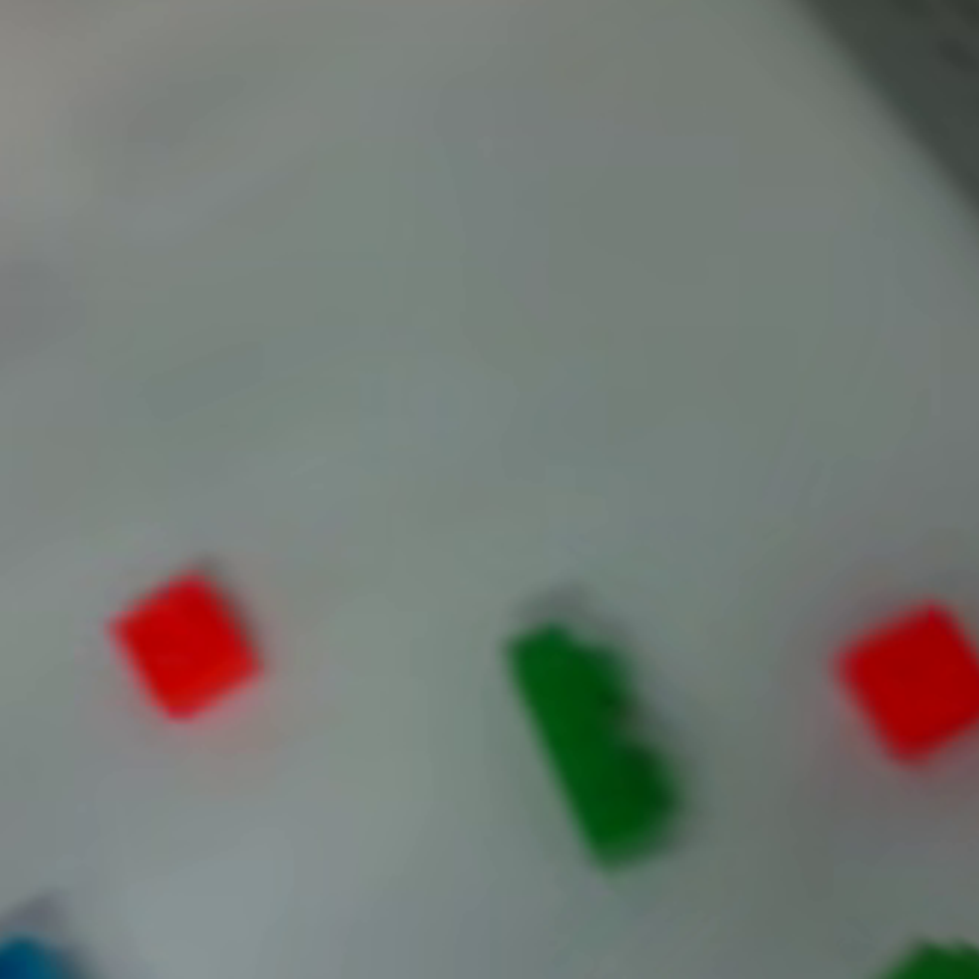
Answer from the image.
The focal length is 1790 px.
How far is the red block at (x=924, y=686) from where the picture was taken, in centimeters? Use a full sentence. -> The camera is separated from the red block at (x=924, y=686) by 24.3 cm.
